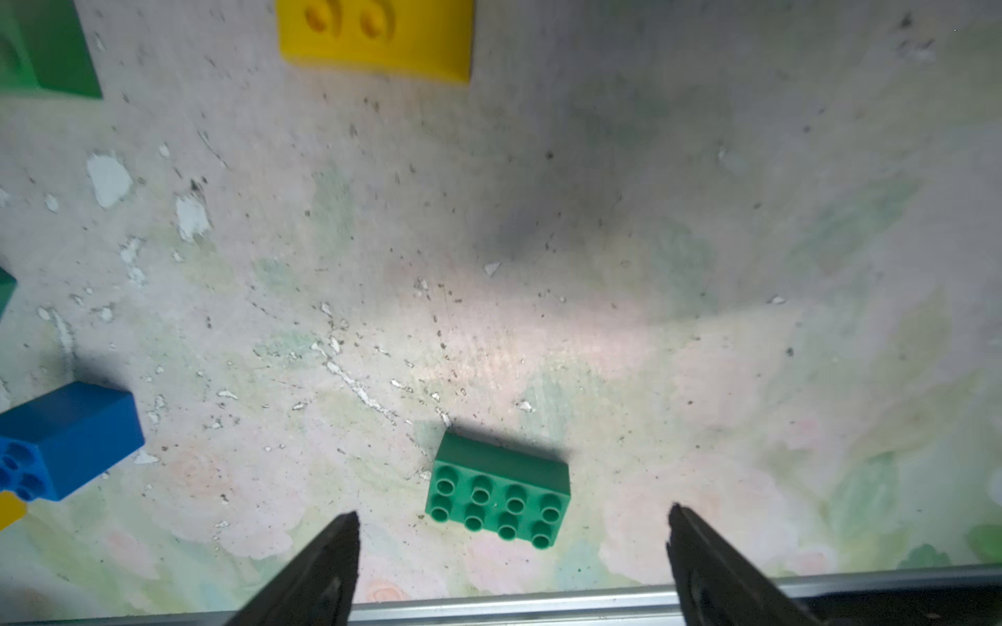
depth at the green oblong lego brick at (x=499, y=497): 6.5 in
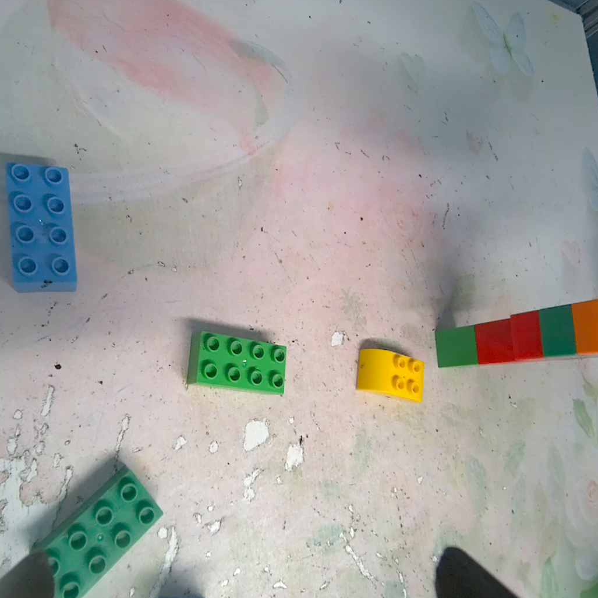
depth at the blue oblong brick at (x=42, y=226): 8.5 in
